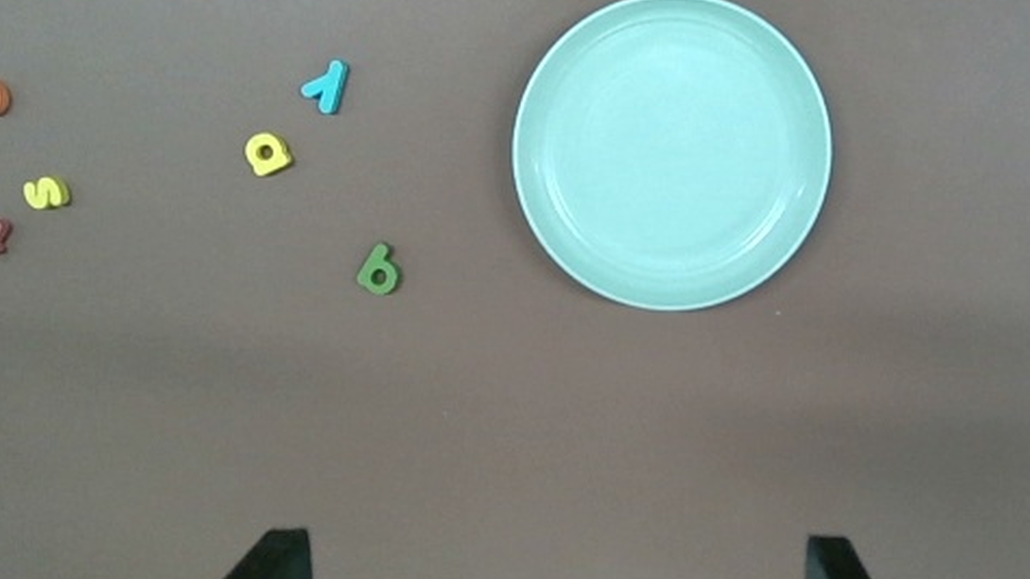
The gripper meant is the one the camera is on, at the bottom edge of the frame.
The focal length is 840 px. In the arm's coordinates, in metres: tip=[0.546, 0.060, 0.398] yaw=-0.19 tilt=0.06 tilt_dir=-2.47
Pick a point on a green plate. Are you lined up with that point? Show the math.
Green plate: pixel (673, 152)
Where the gripper would land: (620, 244)
Gap right in the picture ≈ 0.034 m
Gap up in the picture ≈ 0.060 m
Picture right, in the arm's axes = (cos(yaw), sin(yaw)) = (cos(-0.19), sin(-0.19)) = (0.982, -0.189)
Picture up, in the arm's axes = (-sin(yaw), cos(yaw)) = (0.189, 0.982)
Move = gap right · picture right + gap up · picture up = 0.034 · (0.982, -0.189) + 0.060 · (0.189, 0.982) = (0.045, 0.052) m
Goal = tip + move = (0.546, 0.060) + (0.045, 0.052) = (0.591, 0.112) m
Length of the move = √(0.045² + 0.052²) = 0.069 m
Lined up (within 0.02 m)? 0.069 ≥ 0.02, so no
